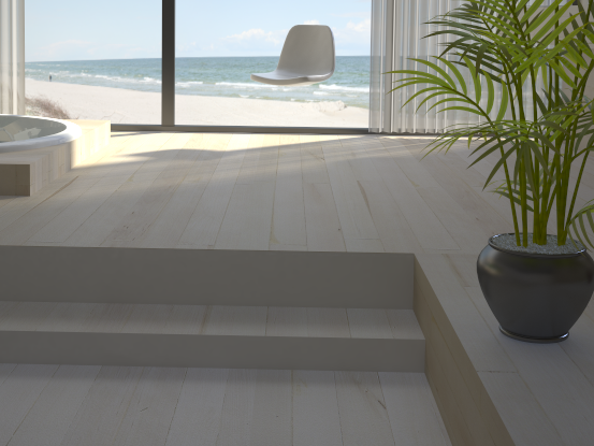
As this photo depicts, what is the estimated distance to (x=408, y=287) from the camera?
293 centimetres

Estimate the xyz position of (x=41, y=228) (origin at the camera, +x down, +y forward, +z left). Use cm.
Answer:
(2, 315, 84)

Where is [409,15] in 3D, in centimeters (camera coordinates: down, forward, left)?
(-124, 563, -68)

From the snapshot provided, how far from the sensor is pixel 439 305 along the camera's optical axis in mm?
2429

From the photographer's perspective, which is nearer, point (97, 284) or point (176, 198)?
point (97, 284)

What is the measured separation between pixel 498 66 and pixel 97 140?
241 centimetres

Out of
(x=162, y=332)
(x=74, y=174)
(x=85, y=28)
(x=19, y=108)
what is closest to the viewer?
(x=162, y=332)

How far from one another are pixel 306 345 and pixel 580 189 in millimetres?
1873

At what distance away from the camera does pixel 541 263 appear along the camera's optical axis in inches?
80.8

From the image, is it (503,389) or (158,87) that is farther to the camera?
(158,87)

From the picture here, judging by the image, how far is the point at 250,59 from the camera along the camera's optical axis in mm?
15870

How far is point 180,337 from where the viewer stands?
2680 millimetres

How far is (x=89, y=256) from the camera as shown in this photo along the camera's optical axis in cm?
291

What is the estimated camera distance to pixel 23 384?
2.55 m

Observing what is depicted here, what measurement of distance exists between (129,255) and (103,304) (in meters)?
0.17

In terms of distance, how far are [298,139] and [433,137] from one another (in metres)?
0.85

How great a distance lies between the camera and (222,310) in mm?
2900

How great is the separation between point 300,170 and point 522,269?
8.05 ft

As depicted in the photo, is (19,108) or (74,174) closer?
(74,174)

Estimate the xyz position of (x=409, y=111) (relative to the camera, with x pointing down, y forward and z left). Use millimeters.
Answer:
(-672, 5722, -680)

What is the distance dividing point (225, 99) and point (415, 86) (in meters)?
10.6

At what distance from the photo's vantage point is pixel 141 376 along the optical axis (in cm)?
262

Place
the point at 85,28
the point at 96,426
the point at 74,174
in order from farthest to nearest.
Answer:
the point at 85,28 > the point at 74,174 > the point at 96,426
